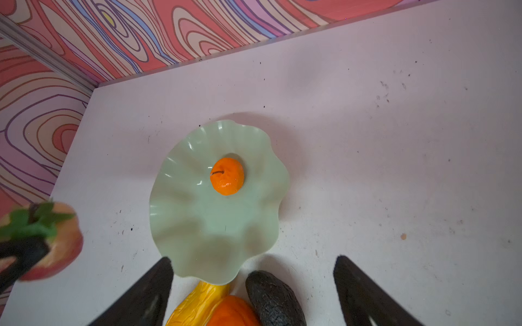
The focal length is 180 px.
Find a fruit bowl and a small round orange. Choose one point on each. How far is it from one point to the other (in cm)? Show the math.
Fruit bowl: pixel (211, 230), depth ≈ 32.2 cm
Small round orange: pixel (227, 174), depth ≈ 29.8 cm
Gap across the image ≈ 9.8 cm
Depth gap = 32.2 - 29.8 = 2.4 cm
Straight-line distance = sqrt(gap across the image^2 + depth gap^2) = sqrt(9.8^2 + 2.4^2) = 10.1 cm
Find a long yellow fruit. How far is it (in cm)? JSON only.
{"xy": [193, 313], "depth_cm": 24.7}
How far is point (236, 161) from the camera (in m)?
0.314
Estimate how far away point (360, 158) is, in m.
0.285
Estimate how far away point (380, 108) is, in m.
0.301
